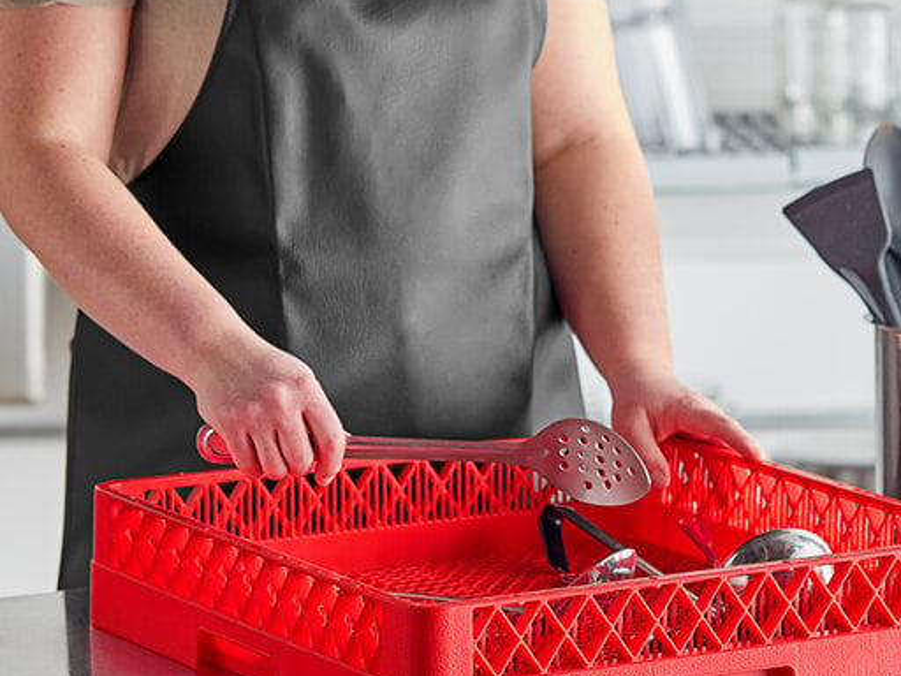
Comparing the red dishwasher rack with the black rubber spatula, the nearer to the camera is the red dishwasher rack.
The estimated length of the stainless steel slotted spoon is 0.4 m.
